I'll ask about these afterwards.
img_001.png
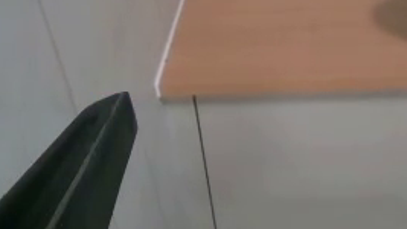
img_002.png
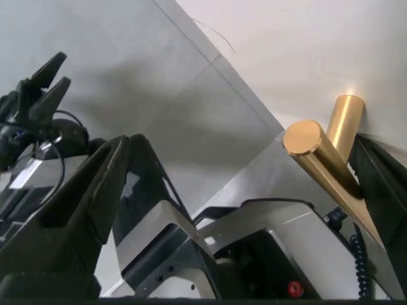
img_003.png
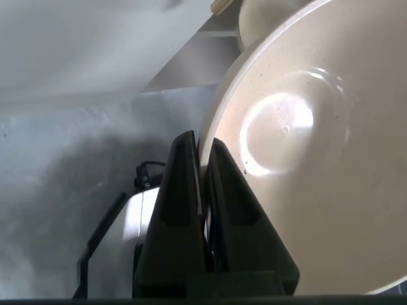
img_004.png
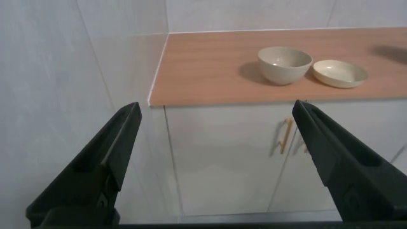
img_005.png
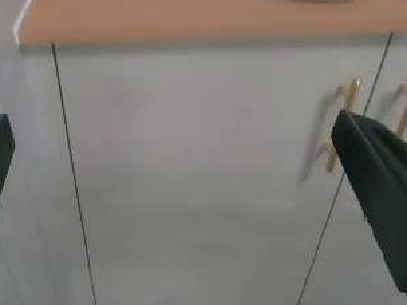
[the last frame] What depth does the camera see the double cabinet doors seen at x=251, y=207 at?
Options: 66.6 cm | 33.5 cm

66.6 cm

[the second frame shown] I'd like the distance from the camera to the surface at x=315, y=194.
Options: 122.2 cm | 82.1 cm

82.1 cm

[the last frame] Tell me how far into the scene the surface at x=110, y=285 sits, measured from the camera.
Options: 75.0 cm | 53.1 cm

75.0 cm

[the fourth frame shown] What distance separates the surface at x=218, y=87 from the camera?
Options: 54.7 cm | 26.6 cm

54.7 cm

